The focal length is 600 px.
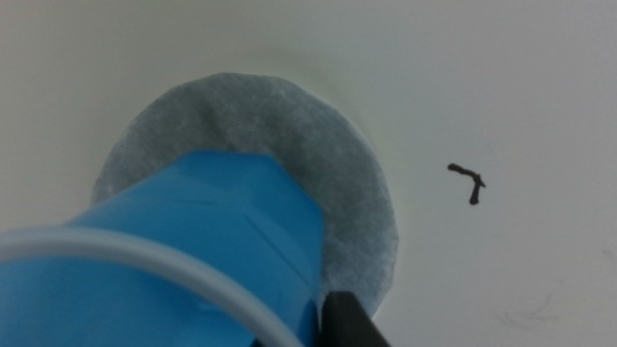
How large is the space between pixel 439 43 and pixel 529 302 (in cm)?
7.6

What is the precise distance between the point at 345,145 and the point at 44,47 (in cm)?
10.6

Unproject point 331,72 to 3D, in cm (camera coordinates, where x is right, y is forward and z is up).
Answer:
(0.7, 17.7, 3.0)

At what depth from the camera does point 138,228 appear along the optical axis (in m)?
0.162

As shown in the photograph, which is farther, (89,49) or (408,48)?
(89,49)

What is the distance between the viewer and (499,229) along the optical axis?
0.170 metres

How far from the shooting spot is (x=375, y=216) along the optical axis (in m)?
0.174

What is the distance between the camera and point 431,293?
17.5 centimetres

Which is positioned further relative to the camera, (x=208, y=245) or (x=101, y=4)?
(x=101, y=4)

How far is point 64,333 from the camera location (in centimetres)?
15.1

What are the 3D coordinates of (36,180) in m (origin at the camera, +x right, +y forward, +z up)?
(-0.092, 0.200, -0.002)

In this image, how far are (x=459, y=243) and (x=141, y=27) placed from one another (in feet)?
0.384

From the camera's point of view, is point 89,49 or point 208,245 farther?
point 89,49

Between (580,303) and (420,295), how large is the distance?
42 mm

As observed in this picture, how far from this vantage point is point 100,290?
0.159m

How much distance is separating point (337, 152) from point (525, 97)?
2.09 inches

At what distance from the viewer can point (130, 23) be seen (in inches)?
7.45

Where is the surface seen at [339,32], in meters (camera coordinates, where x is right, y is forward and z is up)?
(0.009, 0.176, 0.041)

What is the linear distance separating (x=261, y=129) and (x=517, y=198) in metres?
0.075

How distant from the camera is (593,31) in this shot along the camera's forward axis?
0.162 meters

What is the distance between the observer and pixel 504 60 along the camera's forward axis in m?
0.167
